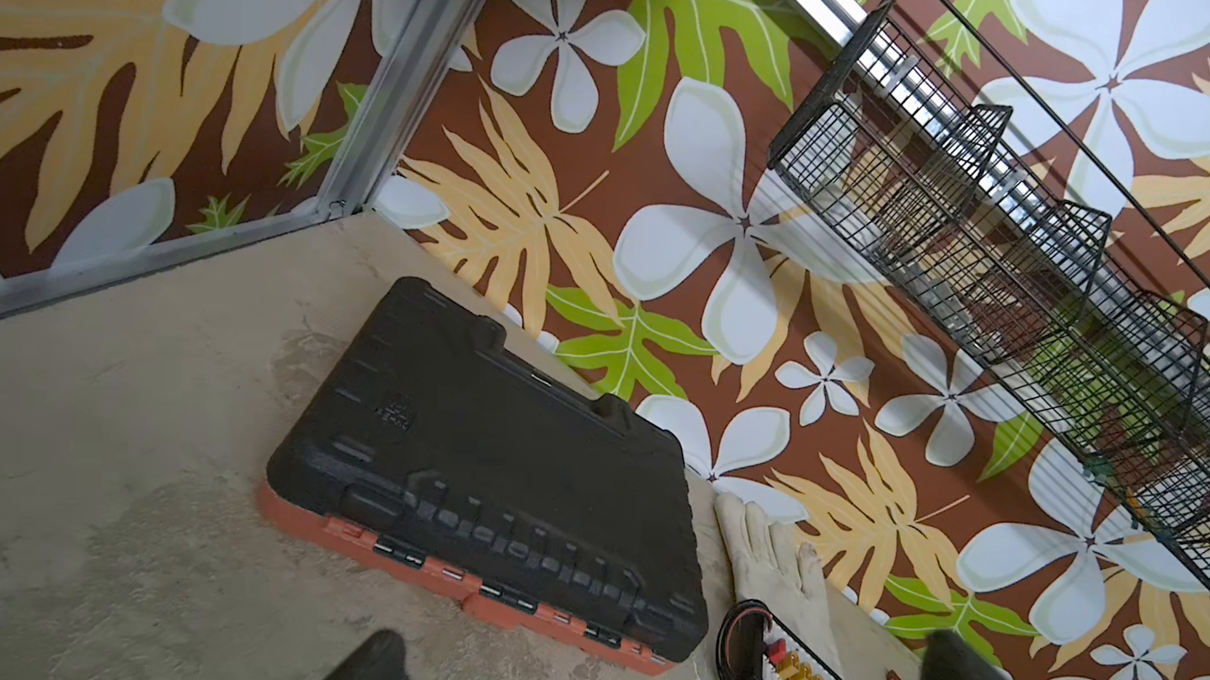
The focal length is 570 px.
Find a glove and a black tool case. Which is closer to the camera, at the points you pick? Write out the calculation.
Glove: at (777, 573), depth ≈ 53.6 cm
Black tool case: at (513, 486), depth ≈ 33.1 cm
Comparison: 33.1 < 53.6
Closer: black tool case
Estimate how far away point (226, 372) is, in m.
0.33
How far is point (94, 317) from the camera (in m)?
0.30
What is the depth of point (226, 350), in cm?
33.6
